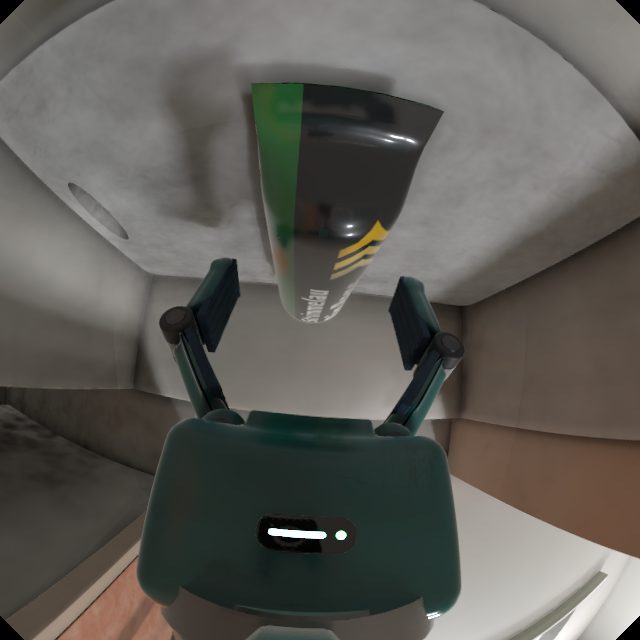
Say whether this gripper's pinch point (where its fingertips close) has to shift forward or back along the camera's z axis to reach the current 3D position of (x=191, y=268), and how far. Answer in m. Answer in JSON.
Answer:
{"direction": "forward", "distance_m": 0.103}

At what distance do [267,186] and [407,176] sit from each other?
43mm

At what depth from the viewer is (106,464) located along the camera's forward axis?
0.227m

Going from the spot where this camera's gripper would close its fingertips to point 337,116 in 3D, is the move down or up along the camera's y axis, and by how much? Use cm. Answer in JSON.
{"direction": "up", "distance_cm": 4.1}

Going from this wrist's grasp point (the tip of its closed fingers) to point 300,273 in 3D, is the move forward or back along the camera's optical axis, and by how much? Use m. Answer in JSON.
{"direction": "back", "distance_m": 0.030}

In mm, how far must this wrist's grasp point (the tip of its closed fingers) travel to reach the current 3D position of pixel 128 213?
144

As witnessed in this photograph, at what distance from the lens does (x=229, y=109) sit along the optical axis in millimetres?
74

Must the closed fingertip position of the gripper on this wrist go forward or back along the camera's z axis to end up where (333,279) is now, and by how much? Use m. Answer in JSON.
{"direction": "back", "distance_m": 0.030}

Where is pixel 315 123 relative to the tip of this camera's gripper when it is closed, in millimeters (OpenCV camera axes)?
(0, -40, -75)

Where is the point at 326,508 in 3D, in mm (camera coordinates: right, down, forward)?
(1, 37, 42)

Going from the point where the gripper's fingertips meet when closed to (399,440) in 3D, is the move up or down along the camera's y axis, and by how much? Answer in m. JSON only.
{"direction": "down", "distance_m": 0.045}

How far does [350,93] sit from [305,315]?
134 mm

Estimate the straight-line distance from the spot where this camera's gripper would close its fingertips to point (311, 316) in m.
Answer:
0.038

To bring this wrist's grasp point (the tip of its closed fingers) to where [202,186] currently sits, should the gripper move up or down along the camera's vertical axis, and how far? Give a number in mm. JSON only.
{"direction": "up", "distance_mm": 57}

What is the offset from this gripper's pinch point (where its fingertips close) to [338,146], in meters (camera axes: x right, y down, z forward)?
(0.007, -0.034, -0.071)

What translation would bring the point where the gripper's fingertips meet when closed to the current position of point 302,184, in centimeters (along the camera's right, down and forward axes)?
(-0.3, -2.3, -6.7)

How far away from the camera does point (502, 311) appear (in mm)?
237

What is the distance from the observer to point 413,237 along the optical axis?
15.8 cm

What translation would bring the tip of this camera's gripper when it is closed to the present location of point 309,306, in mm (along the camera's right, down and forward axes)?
(-4, 8, 11)

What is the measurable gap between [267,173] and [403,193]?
42 mm
